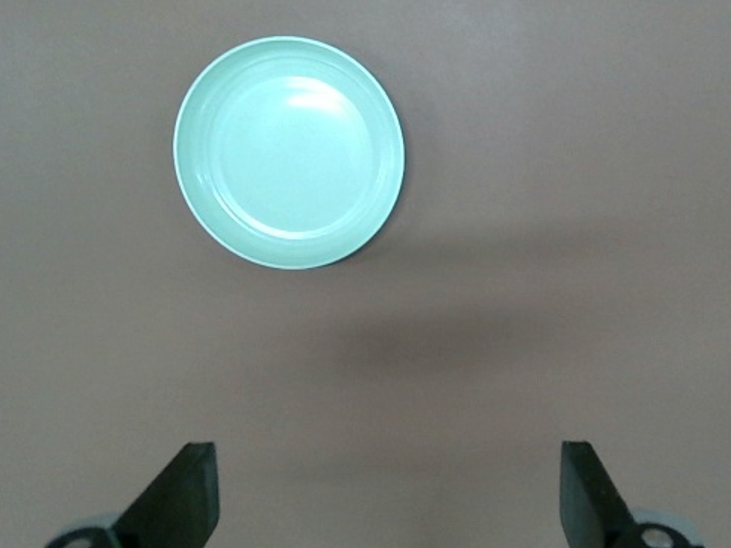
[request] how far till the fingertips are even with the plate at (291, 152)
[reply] Approx. 362 mm.
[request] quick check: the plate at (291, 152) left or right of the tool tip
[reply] Left, as far as I can tell.
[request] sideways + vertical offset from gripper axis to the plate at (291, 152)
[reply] Shift 111 mm left and 103 mm up.
